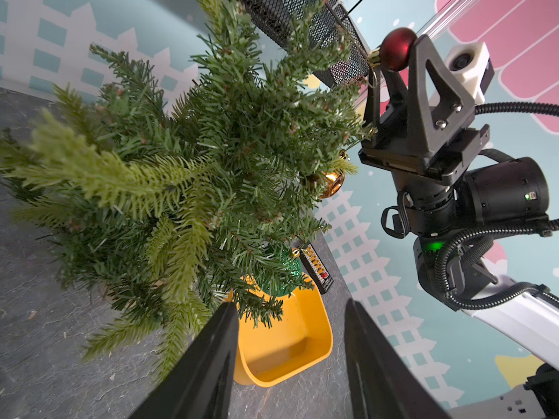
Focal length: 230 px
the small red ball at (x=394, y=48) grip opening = 2.1 cm
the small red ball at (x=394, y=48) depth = 18.0 cm
